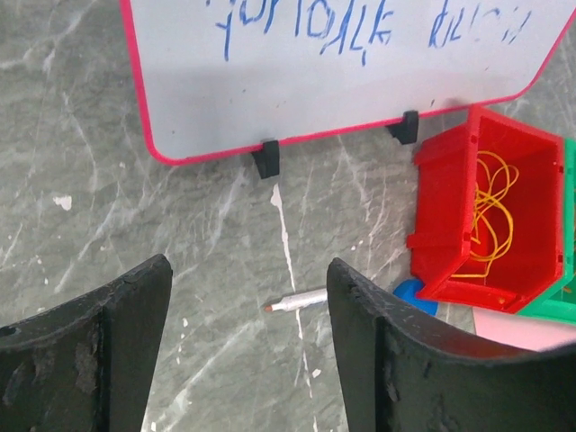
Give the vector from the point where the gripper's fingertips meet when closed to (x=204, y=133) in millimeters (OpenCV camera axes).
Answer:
(-49, -82, 150)

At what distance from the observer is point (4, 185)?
279 mm

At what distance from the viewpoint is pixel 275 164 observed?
0.331 meters

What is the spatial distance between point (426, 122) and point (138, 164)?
1.015 ft

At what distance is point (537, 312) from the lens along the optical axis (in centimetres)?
41.5

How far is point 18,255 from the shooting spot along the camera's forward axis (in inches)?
10.88

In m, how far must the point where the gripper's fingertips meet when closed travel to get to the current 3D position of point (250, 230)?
0.201

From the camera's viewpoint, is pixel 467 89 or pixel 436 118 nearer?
pixel 467 89

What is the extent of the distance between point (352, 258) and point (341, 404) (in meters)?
0.135

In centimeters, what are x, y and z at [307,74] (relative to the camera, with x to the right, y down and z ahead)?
(1.4, -11.0, 30.3)

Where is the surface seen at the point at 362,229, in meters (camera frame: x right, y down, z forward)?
(0.073, 0.013, 0.393)

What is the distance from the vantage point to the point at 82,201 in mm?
298

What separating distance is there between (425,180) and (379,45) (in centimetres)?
15.6

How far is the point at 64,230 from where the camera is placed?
290mm

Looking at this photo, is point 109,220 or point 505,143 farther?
point 505,143

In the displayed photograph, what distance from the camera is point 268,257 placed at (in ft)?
1.153

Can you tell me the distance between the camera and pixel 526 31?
0.378m

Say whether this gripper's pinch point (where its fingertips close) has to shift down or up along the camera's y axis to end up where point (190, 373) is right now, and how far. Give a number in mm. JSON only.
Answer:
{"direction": "down", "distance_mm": 110}

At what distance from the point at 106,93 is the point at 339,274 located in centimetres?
28.2

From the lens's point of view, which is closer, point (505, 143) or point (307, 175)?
point (307, 175)

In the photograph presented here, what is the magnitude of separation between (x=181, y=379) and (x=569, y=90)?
60.5 centimetres

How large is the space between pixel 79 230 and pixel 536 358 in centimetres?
31.6

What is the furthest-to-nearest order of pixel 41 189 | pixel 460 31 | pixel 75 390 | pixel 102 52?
pixel 460 31 > pixel 102 52 > pixel 41 189 > pixel 75 390

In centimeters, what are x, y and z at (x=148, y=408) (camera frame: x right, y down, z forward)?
(-11.0, 15.1, 29.7)

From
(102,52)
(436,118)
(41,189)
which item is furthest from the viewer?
(436,118)

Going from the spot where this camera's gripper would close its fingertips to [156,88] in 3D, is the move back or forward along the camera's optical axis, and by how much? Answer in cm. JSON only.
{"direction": "forward", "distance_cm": 10.9}

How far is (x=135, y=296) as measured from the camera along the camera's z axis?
105 millimetres
